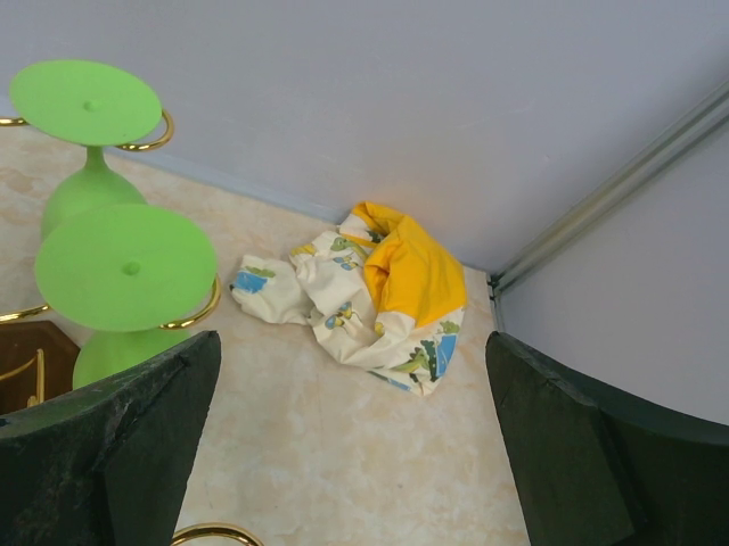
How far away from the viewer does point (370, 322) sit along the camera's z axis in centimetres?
53.4

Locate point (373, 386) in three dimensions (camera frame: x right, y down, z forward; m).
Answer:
(0.010, 0.132, 0.538)

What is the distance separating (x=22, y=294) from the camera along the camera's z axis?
1.399 feet

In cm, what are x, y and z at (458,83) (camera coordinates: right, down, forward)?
(10.6, -21.9, 50.2)

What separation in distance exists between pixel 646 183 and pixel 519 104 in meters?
0.20

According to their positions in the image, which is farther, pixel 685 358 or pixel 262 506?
pixel 685 358

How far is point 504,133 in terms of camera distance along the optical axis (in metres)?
0.55

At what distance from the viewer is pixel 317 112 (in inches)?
21.08

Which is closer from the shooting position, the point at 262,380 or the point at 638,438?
the point at 638,438

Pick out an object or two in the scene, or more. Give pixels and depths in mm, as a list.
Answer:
- beige stone-patterned table (341,455): 478 mm

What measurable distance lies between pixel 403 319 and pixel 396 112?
0.25 meters

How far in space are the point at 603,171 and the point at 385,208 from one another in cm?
29.8

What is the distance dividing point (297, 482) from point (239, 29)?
0.47 meters

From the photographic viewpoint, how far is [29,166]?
497 mm

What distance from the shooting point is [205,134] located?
56.3cm

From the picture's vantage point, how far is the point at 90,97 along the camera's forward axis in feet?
0.84

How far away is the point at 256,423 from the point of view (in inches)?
18.03

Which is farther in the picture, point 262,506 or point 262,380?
point 262,380
